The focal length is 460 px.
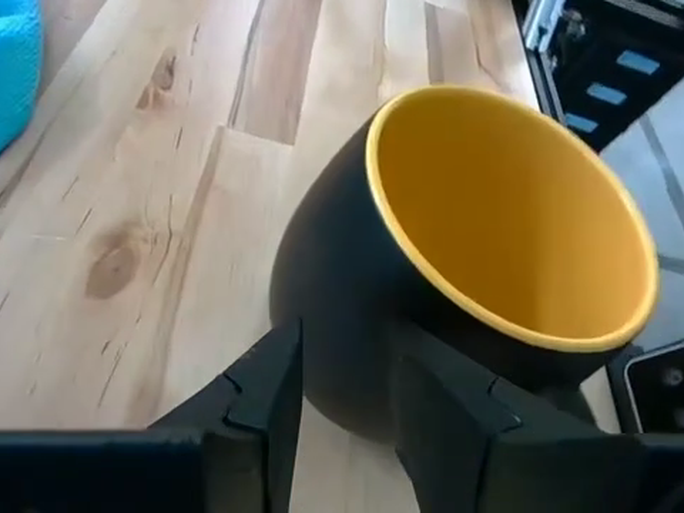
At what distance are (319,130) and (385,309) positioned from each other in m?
0.192

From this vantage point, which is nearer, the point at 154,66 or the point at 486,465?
the point at 486,465

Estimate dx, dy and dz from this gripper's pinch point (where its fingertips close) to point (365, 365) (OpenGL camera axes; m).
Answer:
(0.004, -0.009, -0.014)

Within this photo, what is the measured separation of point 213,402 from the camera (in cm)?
6.4

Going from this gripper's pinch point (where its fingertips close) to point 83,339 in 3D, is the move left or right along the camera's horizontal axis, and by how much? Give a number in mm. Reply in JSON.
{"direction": "left", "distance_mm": 104}

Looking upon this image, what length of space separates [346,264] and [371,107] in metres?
0.217

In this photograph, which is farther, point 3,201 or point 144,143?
point 144,143

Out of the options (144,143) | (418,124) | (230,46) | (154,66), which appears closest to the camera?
(418,124)

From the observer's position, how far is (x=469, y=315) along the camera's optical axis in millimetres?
101

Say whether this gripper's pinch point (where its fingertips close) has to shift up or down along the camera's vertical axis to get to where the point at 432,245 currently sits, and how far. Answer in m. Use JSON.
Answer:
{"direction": "up", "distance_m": 0.024}

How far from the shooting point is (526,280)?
0.536 ft

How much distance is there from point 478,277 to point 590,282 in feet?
0.135

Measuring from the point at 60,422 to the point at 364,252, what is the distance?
0.423ft

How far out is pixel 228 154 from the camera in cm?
24.6

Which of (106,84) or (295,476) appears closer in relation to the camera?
(295,476)

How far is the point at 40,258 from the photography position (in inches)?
7.23

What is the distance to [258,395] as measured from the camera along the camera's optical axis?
67 millimetres

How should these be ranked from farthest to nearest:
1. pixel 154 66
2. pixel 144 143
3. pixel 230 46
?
pixel 230 46 > pixel 154 66 > pixel 144 143

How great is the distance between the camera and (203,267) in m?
0.207

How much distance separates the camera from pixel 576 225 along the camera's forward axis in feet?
0.494

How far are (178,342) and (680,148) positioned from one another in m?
2.604

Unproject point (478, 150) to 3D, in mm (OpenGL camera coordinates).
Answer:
(45, 36, -158)

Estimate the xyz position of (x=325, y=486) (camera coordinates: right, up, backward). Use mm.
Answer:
(-6, -89, -176)

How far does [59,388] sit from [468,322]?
148mm

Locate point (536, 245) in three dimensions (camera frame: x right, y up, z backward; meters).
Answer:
(0.066, 0.004, -0.161)

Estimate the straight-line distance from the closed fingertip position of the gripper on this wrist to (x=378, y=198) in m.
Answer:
0.034

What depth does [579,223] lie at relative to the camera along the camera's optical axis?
0.150 m
